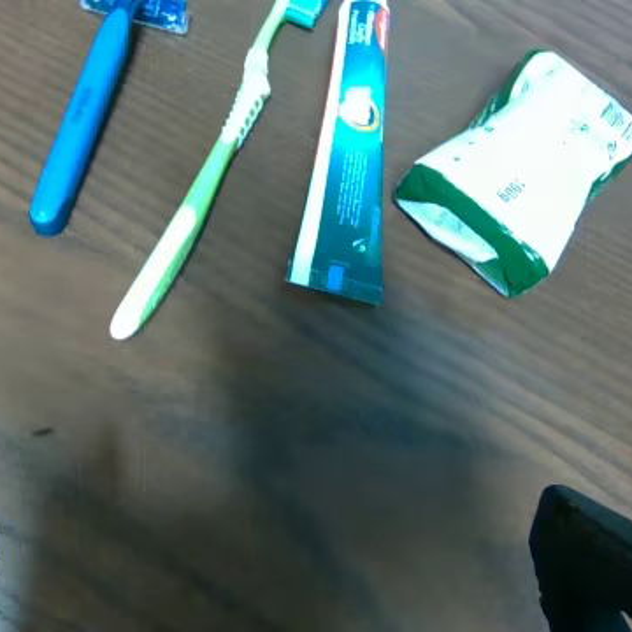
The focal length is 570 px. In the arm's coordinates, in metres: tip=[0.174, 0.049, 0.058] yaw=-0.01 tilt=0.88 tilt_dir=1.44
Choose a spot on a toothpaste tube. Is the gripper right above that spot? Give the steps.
Toothpaste tube: at (336, 260)
Spot straight below the gripper: (206, 538)
Offset right in the image ≈ 0.039 m
Offset up in the image ≈ 0.087 m
Image right, in the arm's axes = (cos(yaw), sin(yaw)) = (cos(-0.01), sin(-0.01)) = (1.000, -0.010)
Image up, in the arm's axes = (-sin(yaw), cos(yaw)) = (0.010, 1.000)
Move = offset right × image right + offset up × image up = 0.039 × (1.000, -0.010) + 0.087 × (0.010, 1.000) = (0.040, 0.087) m
New position = tip + move = (0.174, 0.049) + (0.040, 0.087) = (0.214, 0.136) m
Distance to move = √(0.040² + 0.087²) = 0.096 m
Lined up (within 0.02 m)? 0.096 ≥ 0.02, so no
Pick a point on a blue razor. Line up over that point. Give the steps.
Blue razor: at (62, 178)
Spot straight below the gripper: (206, 538)
Offset right in the image ≈ -0.053 m
Offset up in the image ≈ 0.108 m
Image right, in the arm's axes = (cos(yaw), sin(yaw)) = (cos(-0.01), sin(-0.01)) = (1.000, -0.010)
Image up, in the arm's axes = (-sin(yaw), cos(yaw)) = (0.010, 1.000)
Move = offset right × image right + offset up × image up = -0.053 × (1.000, -0.010) + 0.108 × (0.010, 1.000) = (-0.052, 0.109) m
New position = tip + move = (0.174, 0.049) + (-0.052, 0.109) = (0.122, 0.158) m
Distance to move = √((-0.052)² + 0.109²) = 0.121 m
Lined up before moving (within 0.02 m)? 0.121 ≥ 0.02, so no
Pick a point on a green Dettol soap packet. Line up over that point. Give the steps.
Green Dettol soap packet: at (499, 190)
Spot straight below the gripper: (206, 538)
Offset right in the image ≈ 0.088 m
Offset up in the image ≈ 0.105 m
Image right, in the arm's axes = (cos(yaw), sin(yaw)) = (cos(-0.01), sin(-0.01)) = (1.000, -0.010)
Image up, in the arm's axes = (-sin(yaw), cos(yaw)) = (0.010, 1.000)
Move = offset right × image right + offset up × image up = 0.088 × (1.000, -0.010) + 0.105 × (0.010, 1.000) = (0.089, 0.104) m
New position = tip + move = (0.174, 0.049) + (0.089, 0.104) = (0.263, 0.153) m
Distance to move = √(0.089² + 0.104²) = 0.137 m
Lined up before moving (within 0.02 m)? 0.137 ≥ 0.02, so no
